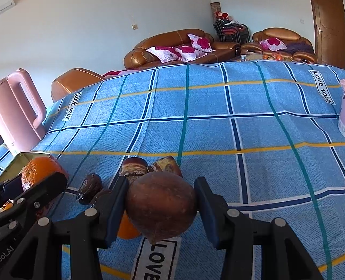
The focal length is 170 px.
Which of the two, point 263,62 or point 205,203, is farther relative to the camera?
point 263,62

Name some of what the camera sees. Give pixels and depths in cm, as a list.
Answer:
- brown fruit (161,206): 8.8 cm

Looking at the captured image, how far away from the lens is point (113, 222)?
0.074 metres

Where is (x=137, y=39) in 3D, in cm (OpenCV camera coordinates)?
(-56.2, -167.8, 234.7)

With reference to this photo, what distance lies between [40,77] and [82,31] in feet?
2.924

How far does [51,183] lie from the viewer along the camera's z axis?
103mm

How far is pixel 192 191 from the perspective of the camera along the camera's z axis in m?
0.099

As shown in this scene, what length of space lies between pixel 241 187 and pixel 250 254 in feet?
0.387

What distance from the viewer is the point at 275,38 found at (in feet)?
7.617

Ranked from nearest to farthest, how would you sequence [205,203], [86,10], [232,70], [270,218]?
[205,203]
[270,218]
[232,70]
[86,10]

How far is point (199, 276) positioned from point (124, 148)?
0.667 feet

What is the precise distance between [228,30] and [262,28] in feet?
2.800

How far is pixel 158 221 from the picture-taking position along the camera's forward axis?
0.087 m

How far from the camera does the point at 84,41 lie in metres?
1.797

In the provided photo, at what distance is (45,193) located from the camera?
0.302 feet

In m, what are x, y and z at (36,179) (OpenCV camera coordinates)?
(-0.112, 0.034, 0.101)

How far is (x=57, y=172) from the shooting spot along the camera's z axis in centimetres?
11.0
